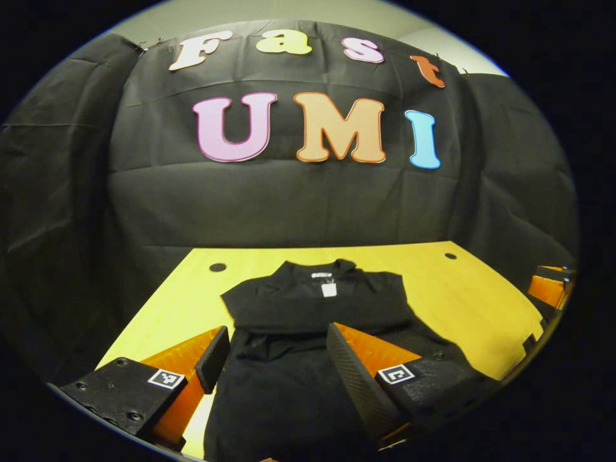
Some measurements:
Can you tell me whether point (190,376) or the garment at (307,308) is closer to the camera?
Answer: point (190,376)
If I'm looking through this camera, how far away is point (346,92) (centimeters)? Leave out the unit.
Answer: 58.0
